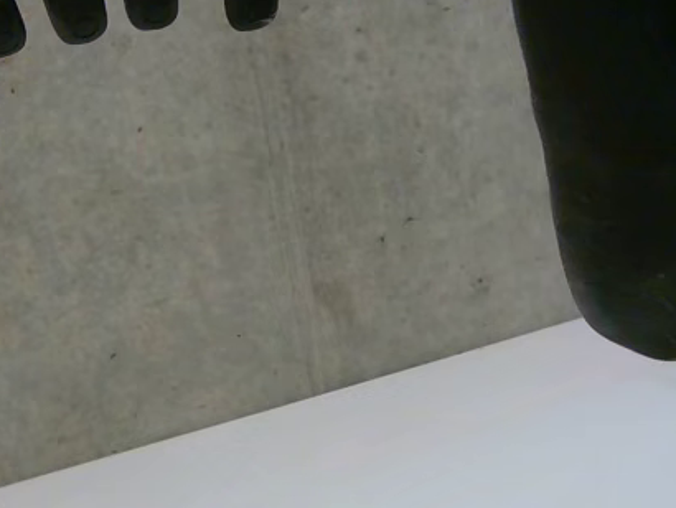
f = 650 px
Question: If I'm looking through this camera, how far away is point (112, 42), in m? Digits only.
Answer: 0.604

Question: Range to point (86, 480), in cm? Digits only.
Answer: 60.9

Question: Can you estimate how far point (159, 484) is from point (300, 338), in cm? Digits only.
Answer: 21.1

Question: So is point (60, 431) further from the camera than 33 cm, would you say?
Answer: Yes

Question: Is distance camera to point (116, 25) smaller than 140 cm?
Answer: Yes

